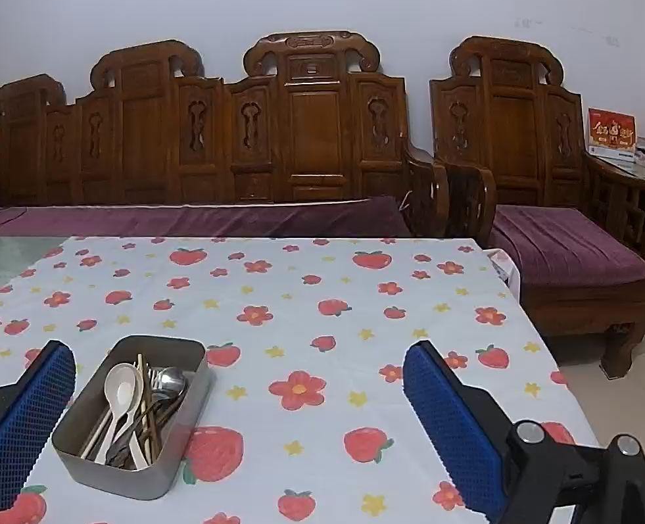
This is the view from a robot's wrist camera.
Operator: Please compute the straight-line distance between the point at (x=548, y=73) and the point at (x=288, y=146).
1. 1.14 m 2. 2.53 m 3. 1.70 m 4. 3.77 m
Robot: 1
Operator: From this vantage point, how far off is the point at (x=315, y=171)?
1. 1.49 m 2. 2.22 m
Robot: 1
Operator: Who is nearer to the camera, the point at (x=183, y=148) or the point at (x=223, y=307)?
1. the point at (x=183, y=148) 2. the point at (x=223, y=307)
Robot: 2
Operator: What's the distance from my viewpoint to the point at (x=548, y=73)?
1. 1.36 m 2. 0.65 m 3. 2.82 m 4. 0.31 m
Robot: 1
Operator: At what distance from the camera does the point at (x=288, y=146) appear?
1. 0.93 m 2. 1.48 m 3. 2.36 m
Robot: 2
Operator: distance the point at (x=223, y=307) and the point at (x=323, y=422)
1. 0.08 m 2. 0.12 m 3. 0.19 m 4. 0.29 m
Robot: 4
Operator: Please tell me the depth of the point at (x=406, y=164) as seen from the camera.
1. 1.39 m 2. 0.71 m
Robot: 1
Operator: Could you estimate how far the point at (x=323, y=422) is from the camera?
1. 0.18 m 2. 0.44 m 3. 0.28 m 4. 0.12 m
Robot: 2
